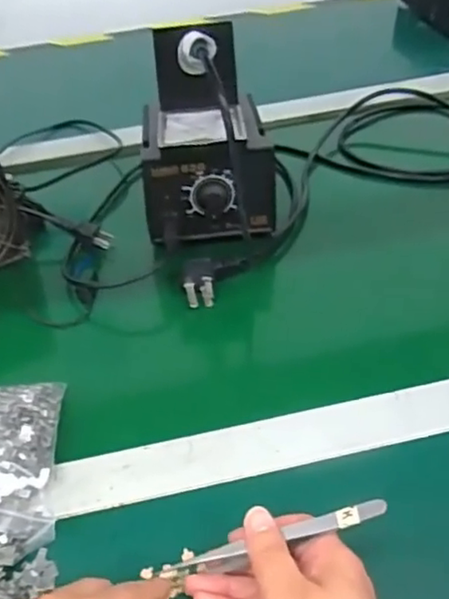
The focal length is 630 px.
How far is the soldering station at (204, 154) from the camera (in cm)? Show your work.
Edge pixels: (191, 26), (212, 240)
Physical size across the line of sight ≈ 18.6 cm
Apparent size = sqrt((212 - 191)^2 + (240 - 26)^2) = 215 px
Depth = focal length * physical size / apparent size = 630 * 18.6 / 215 = 54.5 cm
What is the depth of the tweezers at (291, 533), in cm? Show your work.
Edge pixels: (163, 578), (386, 508)
Physical size across the line of sight ≈ 12.7 cm
Apparent size = sqrt((386 - 163)^2 + (578 - 508)^2) = 234 px
Depth = focal length * physical size / apparent size = 630 * 12.7 / 234 = 34.2 cm
